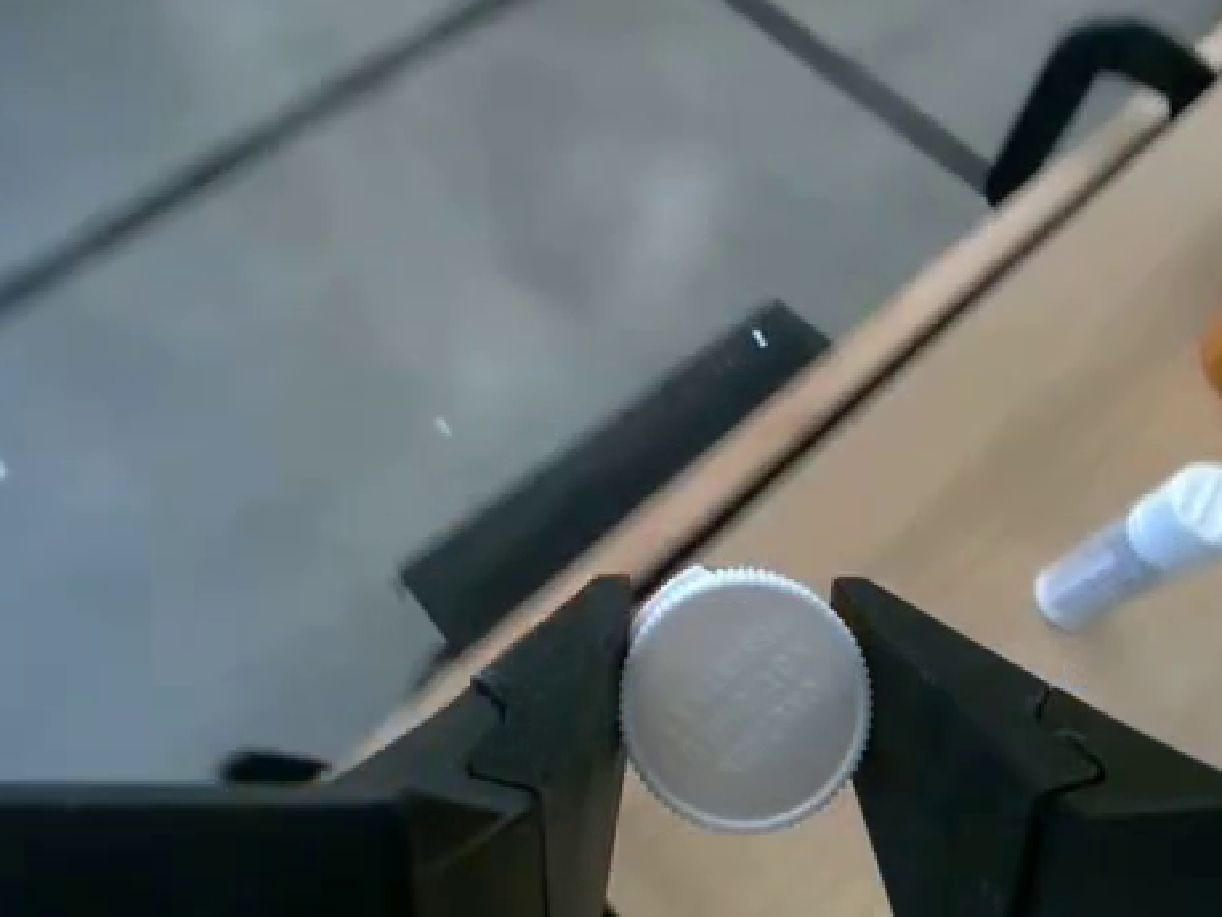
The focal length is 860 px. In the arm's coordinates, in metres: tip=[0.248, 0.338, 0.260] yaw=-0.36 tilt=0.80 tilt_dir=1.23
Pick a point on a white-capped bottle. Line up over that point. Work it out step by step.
White-capped bottle: at (742, 700)
Spot straight below the gripper: (746, 619)
Offset right in the picture ≈ -0.002 m
Offset up in the picture ≈ -0.014 m
Picture right, in the arm's axes = (cos(yaw), sin(yaw)) = (cos(-0.36), sin(-0.36)) = (0.936, -0.352)
Picture up, in the arm's axes = (-sin(yaw), cos(yaw)) = (0.352, 0.936)
Move = offset right × picture right + offset up × picture up = -0.002 × (0.936, -0.352) + (-0.014) × (0.352, 0.936) = (-0.007, -0.012) m
Target = tip + move = (0.248, 0.338) + (-0.007, -0.012) = (0.241, 0.326) m
Distance to move = √((-0.007)² + (-0.012)²) = 0.014 m
Already lined up (within 0.02 m)? 0.014 < 0.02, so yes
